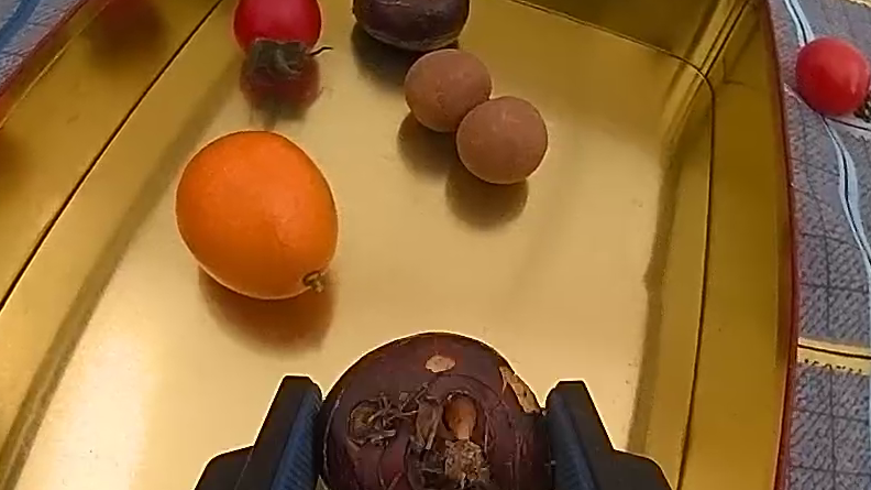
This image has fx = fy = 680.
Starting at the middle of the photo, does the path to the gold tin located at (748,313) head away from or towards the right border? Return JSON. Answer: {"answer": "towards"}
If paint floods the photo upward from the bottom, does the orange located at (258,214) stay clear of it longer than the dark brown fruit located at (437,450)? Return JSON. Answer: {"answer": "yes"}
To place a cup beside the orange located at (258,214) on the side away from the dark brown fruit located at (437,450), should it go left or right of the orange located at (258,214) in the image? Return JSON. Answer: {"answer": "left"}
